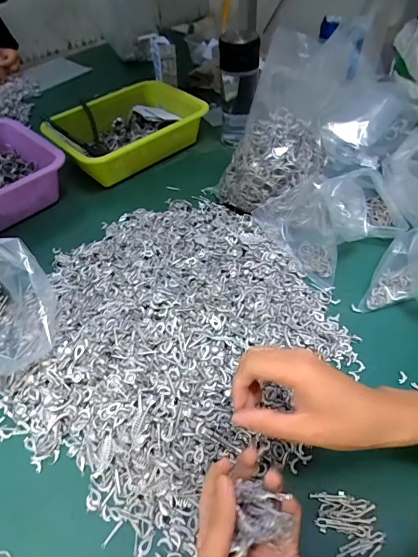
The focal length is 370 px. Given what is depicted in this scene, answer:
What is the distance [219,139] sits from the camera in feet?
2.515

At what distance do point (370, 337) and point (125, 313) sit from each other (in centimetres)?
28.3

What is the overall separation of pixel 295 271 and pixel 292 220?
0.089m

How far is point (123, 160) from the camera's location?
2.222 feet

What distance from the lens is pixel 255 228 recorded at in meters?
0.525

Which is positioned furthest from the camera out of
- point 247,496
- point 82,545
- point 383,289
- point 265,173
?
point 265,173

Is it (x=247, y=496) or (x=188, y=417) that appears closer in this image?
(x=247, y=496)

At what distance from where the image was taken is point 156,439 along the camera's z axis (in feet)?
1.132

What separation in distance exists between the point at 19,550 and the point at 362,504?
29.4 centimetres

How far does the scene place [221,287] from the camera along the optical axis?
47.3 cm

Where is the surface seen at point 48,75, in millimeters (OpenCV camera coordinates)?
(-425, -539, 990)

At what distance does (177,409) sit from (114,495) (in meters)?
0.091

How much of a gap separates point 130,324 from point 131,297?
1.74 inches

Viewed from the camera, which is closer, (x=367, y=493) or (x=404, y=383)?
(x=367, y=493)

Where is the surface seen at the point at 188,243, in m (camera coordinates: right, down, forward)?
(-0.031, -0.052, 0.545)

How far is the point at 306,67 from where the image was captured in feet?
1.890

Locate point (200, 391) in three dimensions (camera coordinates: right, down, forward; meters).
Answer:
(-0.009, 0.113, 0.373)

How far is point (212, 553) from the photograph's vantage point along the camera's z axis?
23.3 centimetres

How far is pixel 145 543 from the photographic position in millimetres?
314

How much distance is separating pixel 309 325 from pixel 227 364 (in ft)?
0.378

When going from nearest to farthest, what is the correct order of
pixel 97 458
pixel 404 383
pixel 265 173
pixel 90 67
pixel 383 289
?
pixel 97 458 < pixel 404 383 < pixel 383 289 < pixel 265 173 < pixel 90 67

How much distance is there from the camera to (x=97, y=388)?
1.241 feet
